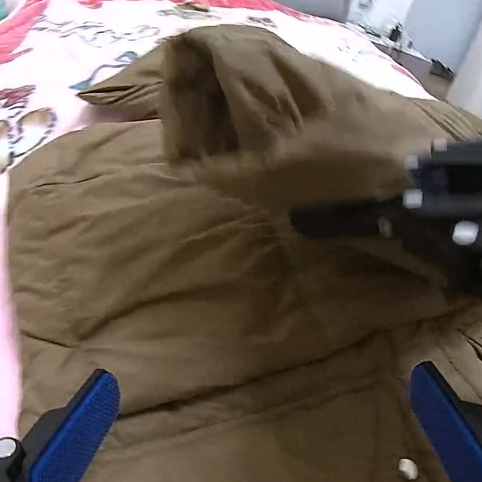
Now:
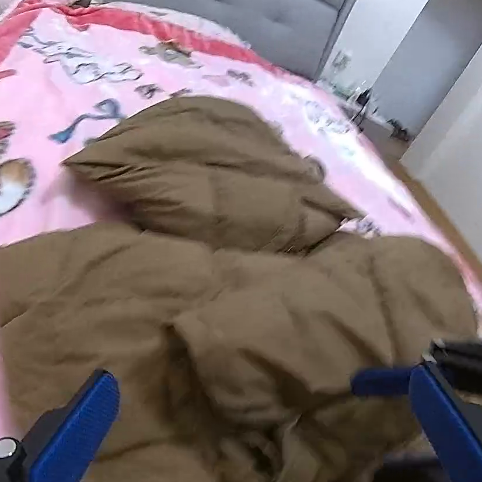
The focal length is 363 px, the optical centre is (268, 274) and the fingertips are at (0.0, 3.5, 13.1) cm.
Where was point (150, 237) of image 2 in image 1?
[149, 122]
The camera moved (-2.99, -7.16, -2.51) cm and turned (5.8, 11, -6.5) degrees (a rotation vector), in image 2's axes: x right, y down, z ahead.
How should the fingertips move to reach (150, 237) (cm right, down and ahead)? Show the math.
Match in image 1: (149, 122)
Lens distortion: too large to triangulate
Depth ~ 24.8 cm
Right of the camera ~ -8.4 cm
Down from the camera ~ -2.7 cm
Offset = (right, down, depth) - fingertips = (-8.4, -2.7, 24.8) - (0.0, 3.5, 13.1) = (-8.4, -6.2, 11.7) cm
If I closed now, would that point be between the fingertips? no
